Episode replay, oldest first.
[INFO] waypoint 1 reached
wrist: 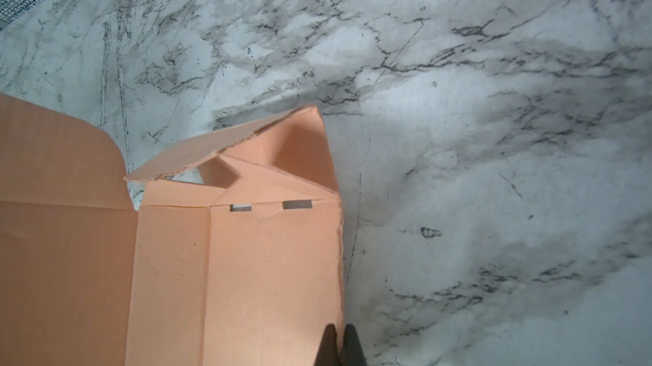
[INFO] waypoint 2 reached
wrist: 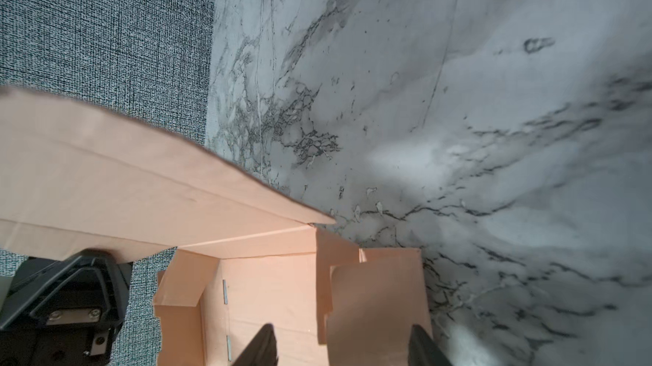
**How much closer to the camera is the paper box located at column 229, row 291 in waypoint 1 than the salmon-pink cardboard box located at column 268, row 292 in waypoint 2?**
0.064 m

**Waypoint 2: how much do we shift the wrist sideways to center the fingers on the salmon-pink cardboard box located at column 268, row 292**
left by 0.065 m

